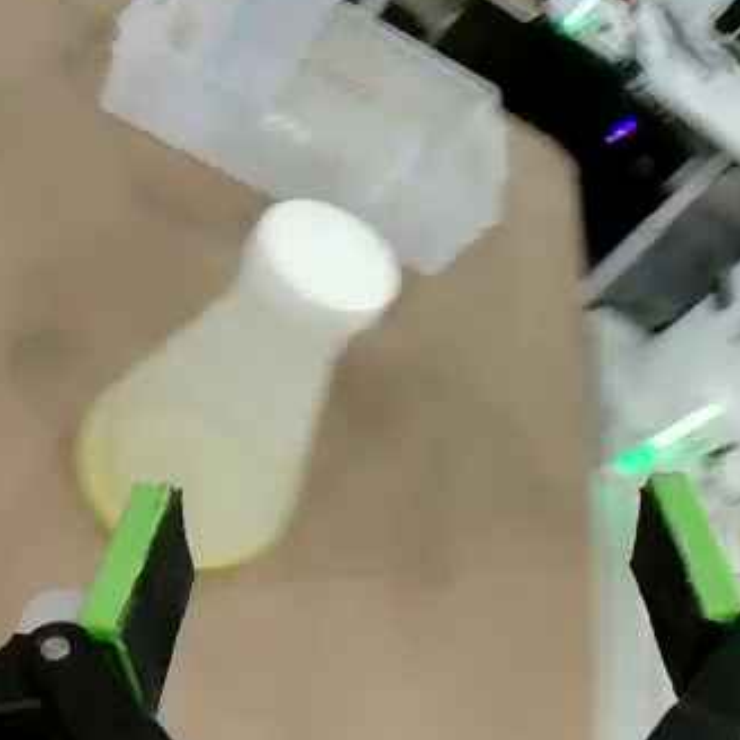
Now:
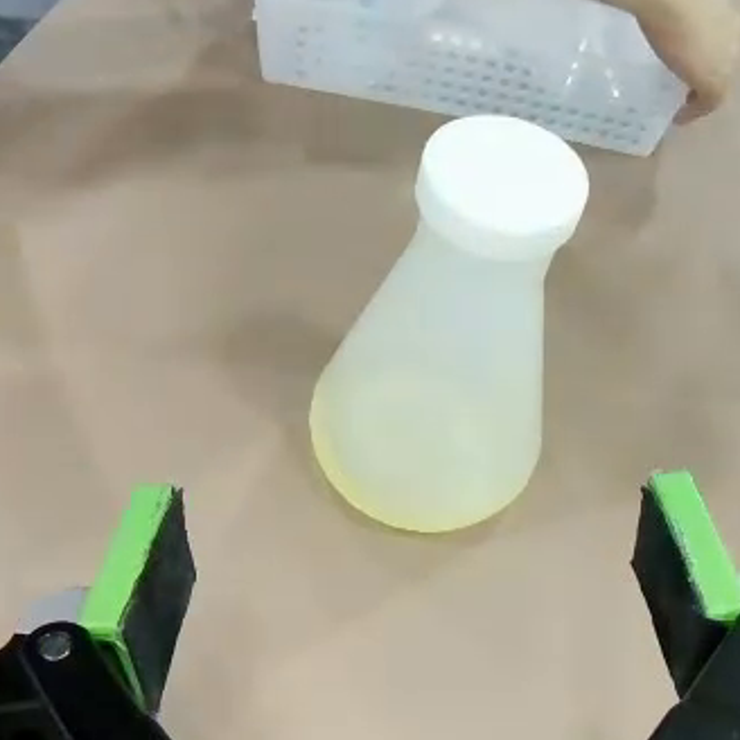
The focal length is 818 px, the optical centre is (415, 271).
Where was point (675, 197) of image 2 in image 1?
[448, 319]
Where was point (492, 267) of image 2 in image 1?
[299, 332]
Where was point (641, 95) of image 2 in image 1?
[440, 220]
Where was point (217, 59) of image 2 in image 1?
[67, 76]
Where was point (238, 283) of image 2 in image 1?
[37, 293]
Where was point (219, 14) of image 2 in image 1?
[81, 35]
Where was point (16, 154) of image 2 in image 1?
out of view
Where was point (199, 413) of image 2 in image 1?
out of view
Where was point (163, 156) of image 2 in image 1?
out of view
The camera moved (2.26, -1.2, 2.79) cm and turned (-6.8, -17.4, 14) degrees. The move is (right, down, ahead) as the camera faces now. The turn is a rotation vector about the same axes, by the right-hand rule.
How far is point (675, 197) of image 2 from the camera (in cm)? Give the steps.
In image 1: (448, 319)
Lens distortion: too large to triangulate
Estimated depth ≈ 51.5 cm
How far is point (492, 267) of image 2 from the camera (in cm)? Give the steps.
In image 1: (299, 332)
Lens distortion: small
Without the rotation = (299, 332) rotated by (6.8, 17.4, -14) degrees = (554, 231)
Shift in x = 554 - 492 = 62 px
Pixels from centre = 554 - 415 = 139 px
Depth = (focal length · move right - pixels from centre · move ahead) / shift = (818 · 2.26 - 139 · 2.79) / 62 = (1848.68 - 387.81) / 62 = 1460.87 / 62 = 23.6 cm
